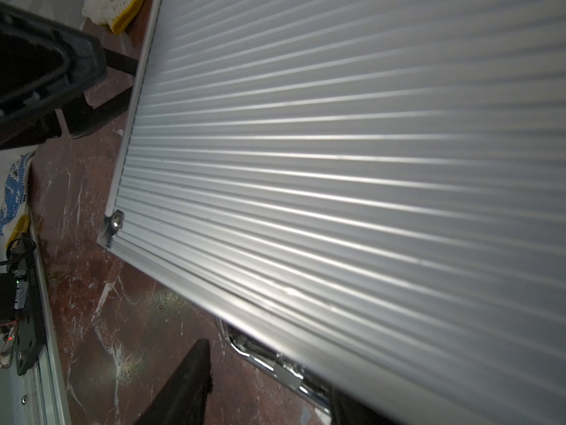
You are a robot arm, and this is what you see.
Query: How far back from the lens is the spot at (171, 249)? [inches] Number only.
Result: 4
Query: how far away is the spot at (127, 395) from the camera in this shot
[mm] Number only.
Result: 186
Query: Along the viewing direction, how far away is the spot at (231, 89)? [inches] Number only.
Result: 4
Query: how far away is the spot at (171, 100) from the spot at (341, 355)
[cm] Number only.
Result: 12
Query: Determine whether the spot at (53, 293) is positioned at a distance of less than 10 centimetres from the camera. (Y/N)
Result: N
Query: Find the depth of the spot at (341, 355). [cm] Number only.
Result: 6
